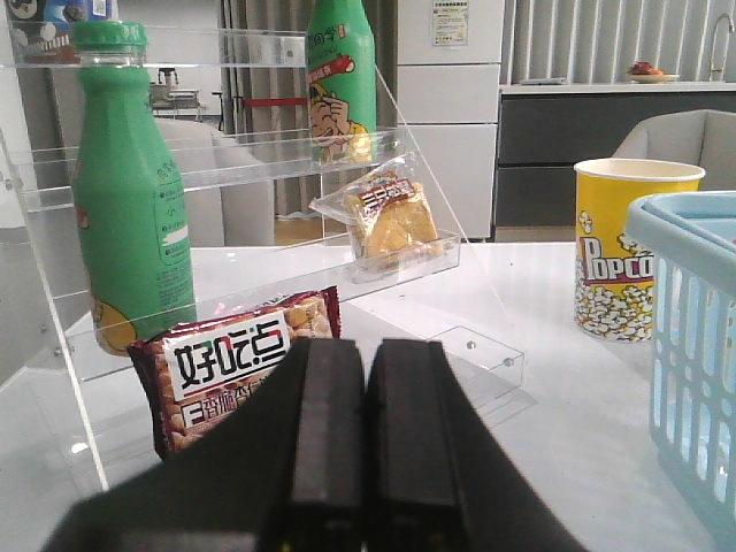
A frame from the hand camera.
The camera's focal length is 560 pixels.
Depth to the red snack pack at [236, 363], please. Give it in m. 0.35
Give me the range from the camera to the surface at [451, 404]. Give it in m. 0.09
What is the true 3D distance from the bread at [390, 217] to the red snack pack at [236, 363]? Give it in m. 0.20
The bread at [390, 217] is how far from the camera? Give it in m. 0.50
